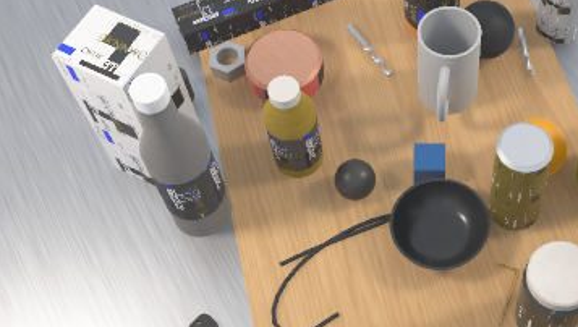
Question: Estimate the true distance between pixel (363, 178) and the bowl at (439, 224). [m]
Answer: 0.091

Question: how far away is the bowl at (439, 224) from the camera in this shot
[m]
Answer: 0.970

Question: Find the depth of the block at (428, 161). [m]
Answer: 0.974

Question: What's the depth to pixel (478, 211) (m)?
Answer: 0.953

